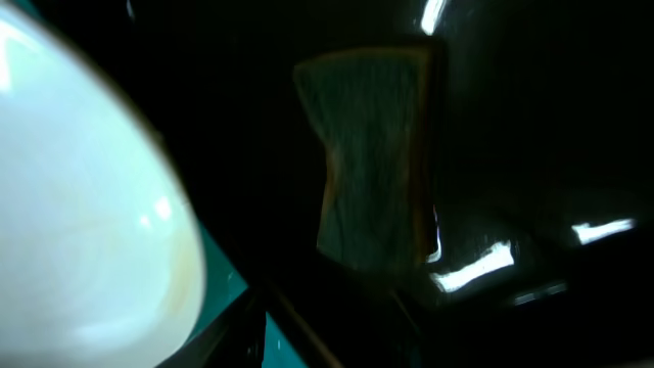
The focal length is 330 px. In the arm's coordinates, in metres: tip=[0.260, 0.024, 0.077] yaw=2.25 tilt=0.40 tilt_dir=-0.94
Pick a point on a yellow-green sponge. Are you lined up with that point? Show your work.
Yellow-green sponge: pixel (373, 153)
Going straight down, the gripper lands at: (386, 199)
Offset right in the picture ≈ -0.008 m
Offset up in the picture ≈ 0.022 m
Picture right, in the arm's axes = (cos(yaw), sin(yaw)) = (cos(2.25), sin(2.25)) = (-0.628, 0.778)
Picture up, in the arm's axes = (-sin(yaw), cos(yaw)) = (-0.778, -0.628)
Move = offset right × picture right + offset up × picture up = -0.008 × (-0.628, 0.778) + 0.022 × (-0.778, -0.628) = (-0.012, -0.020) m
Goal = tip + move = (0.260, 0.024) + (-0.012, -0.020) = (0.248, 0.004) m
Length of the move = √((-0.012)² + (-0.020)²) = 0.023 m
Lined up (within 0.02 m)? 0.023 ≥ 0.02, so no
